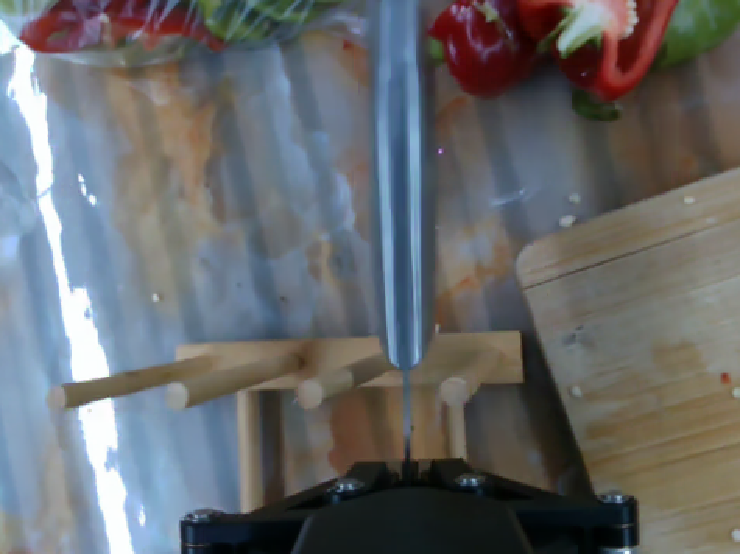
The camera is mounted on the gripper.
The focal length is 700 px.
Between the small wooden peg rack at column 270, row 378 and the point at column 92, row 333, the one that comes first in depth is the small wooden peg rack at column 270, row 378.
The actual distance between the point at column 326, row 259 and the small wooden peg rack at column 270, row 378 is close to 6.0 cm.
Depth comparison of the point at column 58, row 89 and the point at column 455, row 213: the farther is the point at column 58, row 89.
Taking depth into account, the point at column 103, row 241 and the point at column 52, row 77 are 9.0 cm apart.
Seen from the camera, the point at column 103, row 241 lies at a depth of 36.2 cm.
